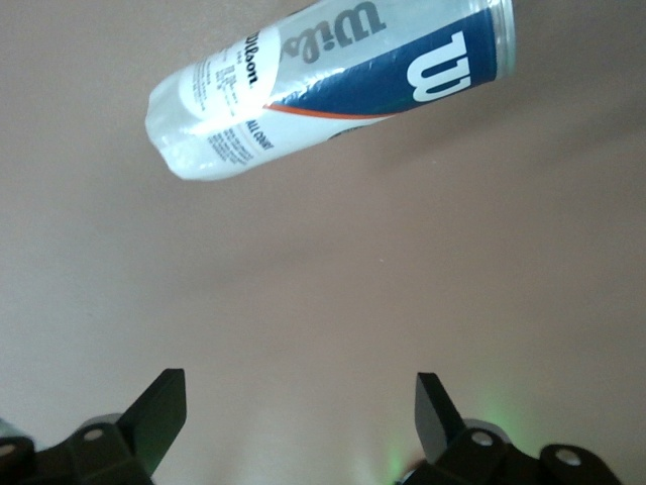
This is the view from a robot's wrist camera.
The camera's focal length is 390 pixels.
- Point to the Wilson ball can, then give the depth in centimeters.
- (323, 86), 20.7 cm
